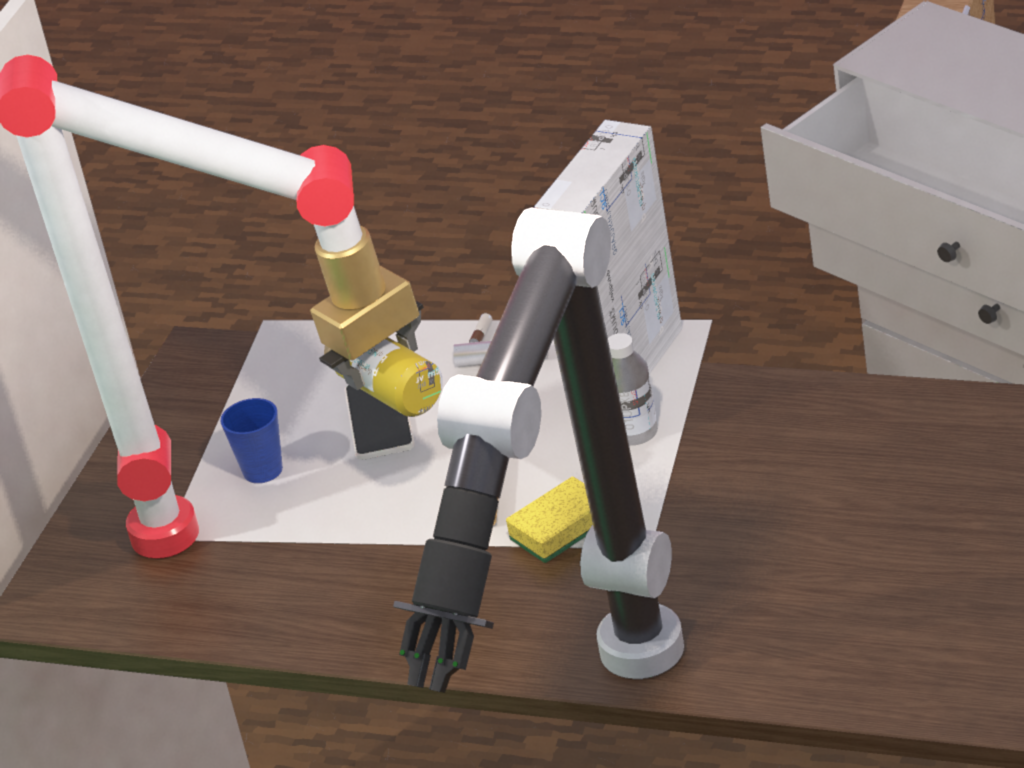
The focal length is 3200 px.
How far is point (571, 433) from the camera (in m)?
3.67
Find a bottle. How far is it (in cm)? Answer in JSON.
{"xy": [633, 390], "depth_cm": 359.1}
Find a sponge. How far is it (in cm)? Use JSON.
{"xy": [552, 521], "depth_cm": 350.1}
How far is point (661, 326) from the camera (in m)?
3.75
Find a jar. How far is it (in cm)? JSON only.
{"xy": [399, 377], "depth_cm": 345.2}
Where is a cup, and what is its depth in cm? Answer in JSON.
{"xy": [254, 438], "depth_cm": 363.8}
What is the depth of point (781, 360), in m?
5.24
